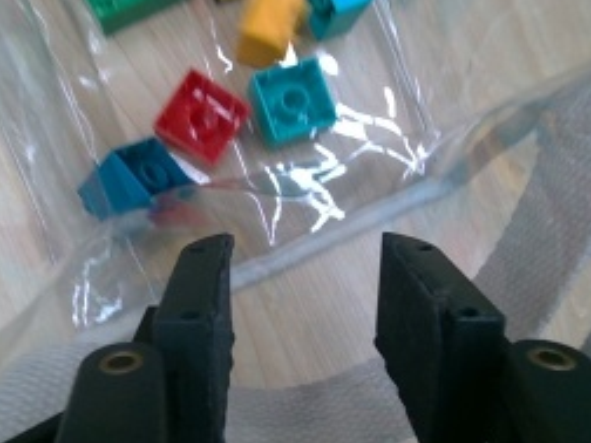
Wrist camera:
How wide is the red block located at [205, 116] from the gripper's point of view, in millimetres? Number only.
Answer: 31
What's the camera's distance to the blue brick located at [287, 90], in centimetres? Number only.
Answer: 23.2
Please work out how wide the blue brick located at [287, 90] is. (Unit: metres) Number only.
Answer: 0.035
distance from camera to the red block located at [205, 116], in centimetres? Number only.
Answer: 22.0
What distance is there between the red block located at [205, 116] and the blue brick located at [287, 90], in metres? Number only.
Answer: 0.040
